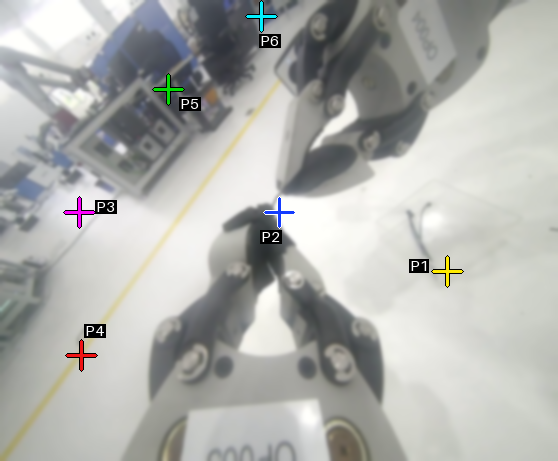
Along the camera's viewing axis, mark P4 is 1.67 m out.
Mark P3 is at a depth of 3.95 m.
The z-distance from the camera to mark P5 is 2.68 m.
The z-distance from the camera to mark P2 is 0.43 m.
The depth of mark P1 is 0.23 m.
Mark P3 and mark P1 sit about 5.52 m from each other.
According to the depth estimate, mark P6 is 4.02 m from the camera.
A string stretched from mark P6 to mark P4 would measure 6.14 m.
